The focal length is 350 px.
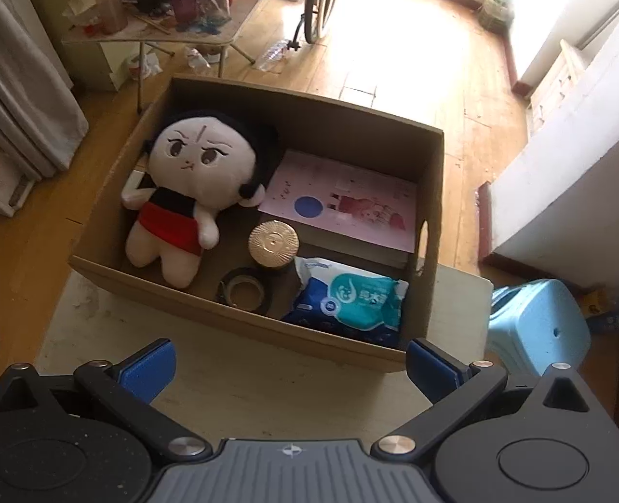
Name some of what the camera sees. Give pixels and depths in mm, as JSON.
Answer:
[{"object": "blue wipes pack", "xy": [353, 307], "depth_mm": 369}, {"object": "tape roll", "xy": [242, 292], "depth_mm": 415}, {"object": "pink-covered book", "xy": [344, 205], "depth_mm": 439}, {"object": "plush doll", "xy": [194, 187], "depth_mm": 375}, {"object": "gold-lidded jar", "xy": [273, 241], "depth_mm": 400}, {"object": "cardboard box", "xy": [198, 300], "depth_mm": 303}]

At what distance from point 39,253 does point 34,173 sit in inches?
11.78

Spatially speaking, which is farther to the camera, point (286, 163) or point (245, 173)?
point (286, 163)

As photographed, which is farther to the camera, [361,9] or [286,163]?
[361,9]

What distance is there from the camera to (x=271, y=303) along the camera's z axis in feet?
1.35

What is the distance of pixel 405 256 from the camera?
1.414 ft

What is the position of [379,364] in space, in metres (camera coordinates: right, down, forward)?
(0.069, 0.110, 0.340)

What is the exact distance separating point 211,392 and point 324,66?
1319 millimetres

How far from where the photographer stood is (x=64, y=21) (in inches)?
33.74

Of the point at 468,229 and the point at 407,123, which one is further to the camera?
the point at 468,229

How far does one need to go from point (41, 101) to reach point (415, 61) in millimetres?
1469

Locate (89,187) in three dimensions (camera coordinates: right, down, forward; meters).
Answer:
(-0.736, -0.220, 1.052)

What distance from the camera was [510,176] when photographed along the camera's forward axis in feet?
3.25

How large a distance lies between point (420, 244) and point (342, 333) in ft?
0.55

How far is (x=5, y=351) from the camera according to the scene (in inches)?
32.43

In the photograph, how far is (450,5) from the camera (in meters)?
1.68

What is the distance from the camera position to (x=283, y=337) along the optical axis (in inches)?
12.93

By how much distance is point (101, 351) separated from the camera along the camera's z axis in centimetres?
38.2
